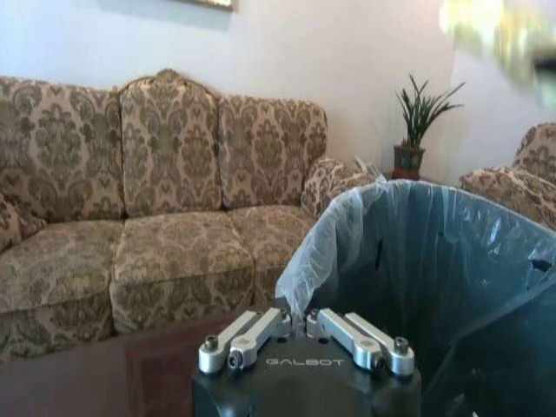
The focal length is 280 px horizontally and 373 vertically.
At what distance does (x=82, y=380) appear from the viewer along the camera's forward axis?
639mm

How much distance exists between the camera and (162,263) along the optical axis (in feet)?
3.748

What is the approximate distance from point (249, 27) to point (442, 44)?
1.943 m

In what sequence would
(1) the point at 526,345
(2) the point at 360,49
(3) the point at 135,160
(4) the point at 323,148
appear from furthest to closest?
(2) the point at 360,49 > (4) the point at 323,148 > (3) the point at 135,160 > (1) the point at 526,345

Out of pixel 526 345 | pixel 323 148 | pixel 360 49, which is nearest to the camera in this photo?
pixel 526 345

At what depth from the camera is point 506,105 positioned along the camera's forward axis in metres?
2.444

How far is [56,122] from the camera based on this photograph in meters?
1.403

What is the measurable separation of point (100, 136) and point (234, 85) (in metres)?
0.893

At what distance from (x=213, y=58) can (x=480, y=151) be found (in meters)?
2.501

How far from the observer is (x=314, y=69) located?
222.8 cm

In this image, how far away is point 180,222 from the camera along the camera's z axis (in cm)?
149.1

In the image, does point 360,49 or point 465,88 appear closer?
point 360,49

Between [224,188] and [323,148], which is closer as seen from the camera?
[224,188]

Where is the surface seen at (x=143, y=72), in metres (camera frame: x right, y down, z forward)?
(-0.862, -0.650, 1.778)

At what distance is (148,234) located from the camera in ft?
4.480

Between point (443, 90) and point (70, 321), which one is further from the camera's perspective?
point (443, 90)

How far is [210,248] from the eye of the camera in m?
1.268

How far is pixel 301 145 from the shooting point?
6.307ft

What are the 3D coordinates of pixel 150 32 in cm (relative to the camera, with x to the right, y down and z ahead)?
(-80.7, -82.6, 175.1)

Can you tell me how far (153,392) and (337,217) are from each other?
57.3cm

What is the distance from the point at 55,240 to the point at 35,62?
0.854 metres

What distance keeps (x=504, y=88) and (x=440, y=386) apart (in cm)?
292.8

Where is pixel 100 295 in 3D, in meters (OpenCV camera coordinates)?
(-0.666, 0.238, 1.039)
